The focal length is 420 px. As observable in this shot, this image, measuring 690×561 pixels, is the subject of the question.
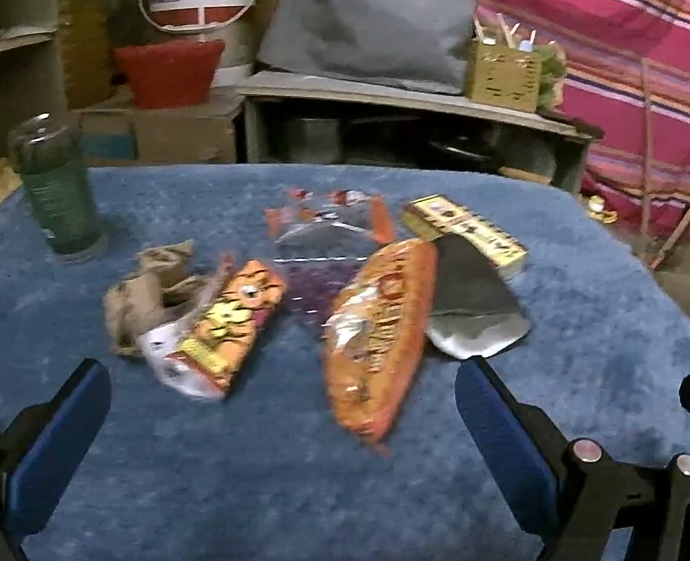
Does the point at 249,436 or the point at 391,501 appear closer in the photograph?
the point at 391,501

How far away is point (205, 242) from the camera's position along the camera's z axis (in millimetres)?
350

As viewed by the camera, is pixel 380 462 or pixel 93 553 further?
pixel 380 462

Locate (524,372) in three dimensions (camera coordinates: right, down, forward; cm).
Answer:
(12.0, 6.2, 26.1)

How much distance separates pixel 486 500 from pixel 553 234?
315 millimetres

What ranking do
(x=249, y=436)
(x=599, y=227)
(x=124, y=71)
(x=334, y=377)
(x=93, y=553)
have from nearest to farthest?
1. (x=93, y=553)
2. (x=249, y=436)
3. (x=334, y=377)
4. (x=599, y=227)
5. (x=124, y=71)

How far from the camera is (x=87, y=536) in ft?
0.462

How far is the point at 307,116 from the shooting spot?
0.880 meters

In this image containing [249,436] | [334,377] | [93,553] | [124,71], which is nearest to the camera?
[93,553]

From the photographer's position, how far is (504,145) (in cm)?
93.0

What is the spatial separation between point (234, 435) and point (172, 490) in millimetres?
46

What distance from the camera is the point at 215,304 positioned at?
24.2 cm

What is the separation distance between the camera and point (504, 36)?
2.442ft

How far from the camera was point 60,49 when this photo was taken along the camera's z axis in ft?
1.820

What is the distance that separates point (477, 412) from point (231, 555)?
128mm

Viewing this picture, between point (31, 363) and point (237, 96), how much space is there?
0.723 metres

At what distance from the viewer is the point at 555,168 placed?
2.822 ft

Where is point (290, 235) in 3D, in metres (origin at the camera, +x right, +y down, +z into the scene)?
(-0.041, -0.035, 0.321)

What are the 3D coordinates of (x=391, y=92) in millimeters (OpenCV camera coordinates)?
(101, -367, 781)

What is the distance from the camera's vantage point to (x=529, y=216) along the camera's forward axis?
0.443m

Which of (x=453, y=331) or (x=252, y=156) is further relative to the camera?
(x=252, y=156)

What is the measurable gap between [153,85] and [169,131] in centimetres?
11.8

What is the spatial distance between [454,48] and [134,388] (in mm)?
833
